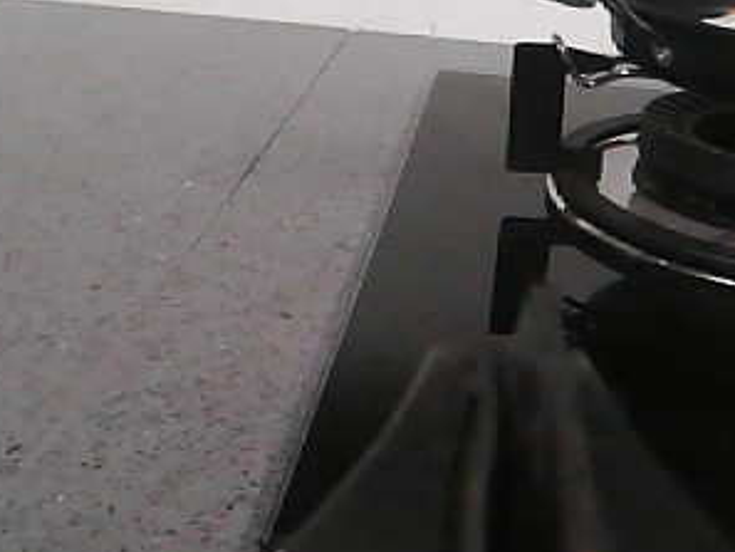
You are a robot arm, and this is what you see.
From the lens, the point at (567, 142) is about 46.6 cm away.
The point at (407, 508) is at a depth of 8.8 cm.
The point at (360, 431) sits 31.1 cm from the camera.
